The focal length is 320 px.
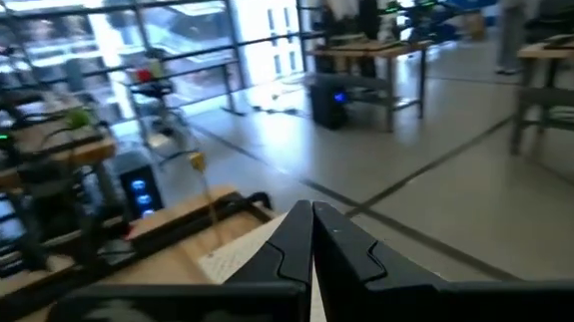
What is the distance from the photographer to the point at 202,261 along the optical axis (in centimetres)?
49.0

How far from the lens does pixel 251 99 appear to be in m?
5.28

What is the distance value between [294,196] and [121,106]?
3.01 m

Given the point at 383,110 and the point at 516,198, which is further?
the point at 383,110

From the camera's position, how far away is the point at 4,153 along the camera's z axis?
1.52 meters

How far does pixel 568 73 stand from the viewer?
2601 millimetres

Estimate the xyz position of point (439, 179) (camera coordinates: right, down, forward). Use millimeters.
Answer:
(1154, 143, 2438)

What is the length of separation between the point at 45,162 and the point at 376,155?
9.021ft

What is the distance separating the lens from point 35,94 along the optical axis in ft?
5.64

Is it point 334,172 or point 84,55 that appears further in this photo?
point 84,55

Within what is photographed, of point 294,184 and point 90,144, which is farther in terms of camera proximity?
point 294,184

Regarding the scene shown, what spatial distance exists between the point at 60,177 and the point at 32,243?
10.6 centimetres

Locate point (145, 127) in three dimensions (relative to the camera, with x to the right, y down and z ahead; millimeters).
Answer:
(-1723, -413, 3935)

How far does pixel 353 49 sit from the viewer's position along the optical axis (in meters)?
3.70

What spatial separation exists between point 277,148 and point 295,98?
5.896 feet

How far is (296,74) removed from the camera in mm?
5318

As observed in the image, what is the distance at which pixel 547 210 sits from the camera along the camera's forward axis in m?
1.92

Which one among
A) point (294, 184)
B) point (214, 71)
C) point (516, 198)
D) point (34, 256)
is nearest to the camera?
point (34, 256)

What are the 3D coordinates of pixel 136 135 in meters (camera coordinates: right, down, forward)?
(-1.826, -0.315, 3.919)

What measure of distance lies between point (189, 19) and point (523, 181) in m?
4.31

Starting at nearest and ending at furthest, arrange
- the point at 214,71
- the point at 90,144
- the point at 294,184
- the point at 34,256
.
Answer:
1. the point at 34,256
2. the point at 90,144
3. the point at 294,184
4. the point at 214,71

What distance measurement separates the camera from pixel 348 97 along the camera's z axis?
377.5 centimetres

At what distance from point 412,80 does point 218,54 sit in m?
2.76
